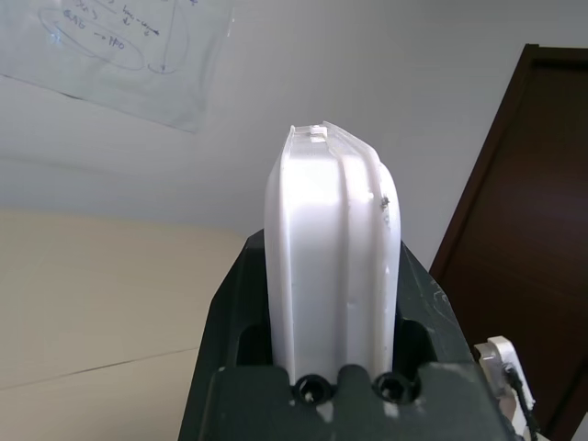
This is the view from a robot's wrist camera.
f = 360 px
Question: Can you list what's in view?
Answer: A black gripper, a shiny white object, a sheet with handwriting, a wall, a pale surface, a dark brown door and a white device at the lower right.

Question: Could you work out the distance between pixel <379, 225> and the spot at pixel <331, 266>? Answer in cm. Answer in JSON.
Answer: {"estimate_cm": 1.3}

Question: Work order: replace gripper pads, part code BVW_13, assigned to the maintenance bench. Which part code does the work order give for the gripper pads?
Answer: The work order gives the part code BVW_13.

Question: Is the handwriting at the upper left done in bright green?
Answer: No, it's dark blue or purplish.

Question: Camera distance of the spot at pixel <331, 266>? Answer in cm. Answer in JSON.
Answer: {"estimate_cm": 7.6}

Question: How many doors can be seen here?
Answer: There is one door in view.

